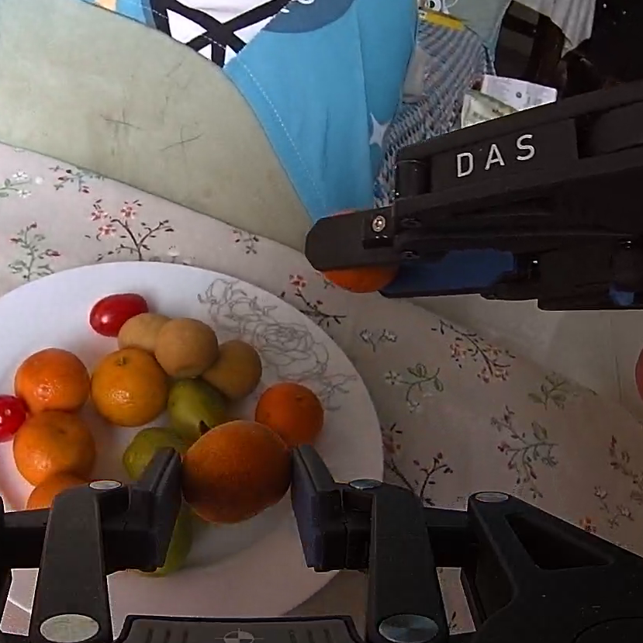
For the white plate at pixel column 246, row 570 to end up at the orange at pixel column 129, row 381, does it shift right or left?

left

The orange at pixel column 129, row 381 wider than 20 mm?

Yep.

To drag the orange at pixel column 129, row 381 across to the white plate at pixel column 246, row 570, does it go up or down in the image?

down

